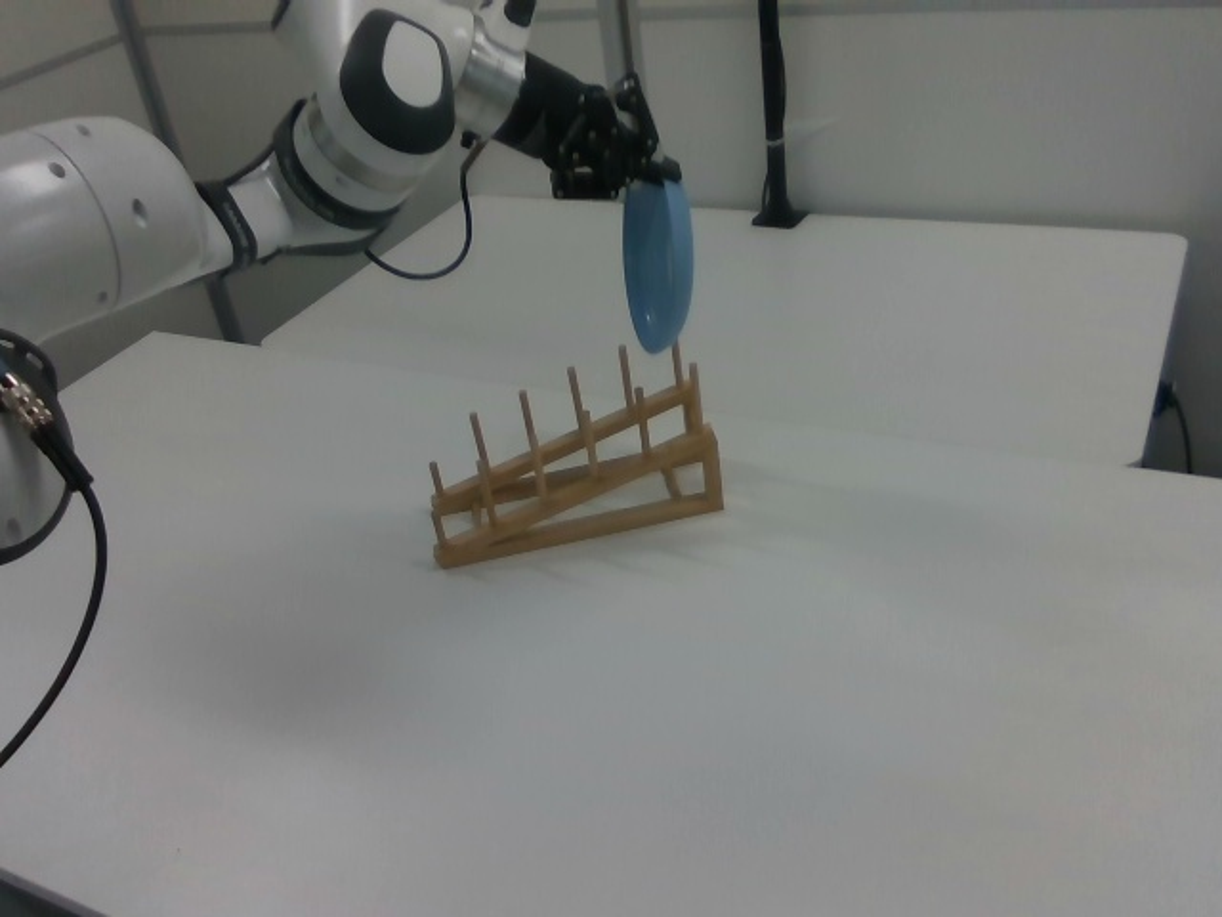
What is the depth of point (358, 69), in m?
0.801
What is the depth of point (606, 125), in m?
0.971
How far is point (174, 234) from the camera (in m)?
0.674
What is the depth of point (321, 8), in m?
0.823
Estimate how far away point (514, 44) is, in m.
0.904
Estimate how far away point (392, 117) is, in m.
0.802
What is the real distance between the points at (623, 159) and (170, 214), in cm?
45.9
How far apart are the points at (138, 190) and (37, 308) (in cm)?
8.8
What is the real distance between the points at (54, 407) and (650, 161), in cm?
57.9
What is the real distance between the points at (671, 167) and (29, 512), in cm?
63.2
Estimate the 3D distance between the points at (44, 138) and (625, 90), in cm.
47.2
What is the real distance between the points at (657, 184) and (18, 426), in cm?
62.2
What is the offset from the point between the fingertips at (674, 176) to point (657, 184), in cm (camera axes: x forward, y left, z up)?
-0.4, 1.6, -0.8
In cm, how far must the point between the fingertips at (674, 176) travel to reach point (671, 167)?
1.9
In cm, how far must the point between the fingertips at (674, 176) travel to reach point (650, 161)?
3.7
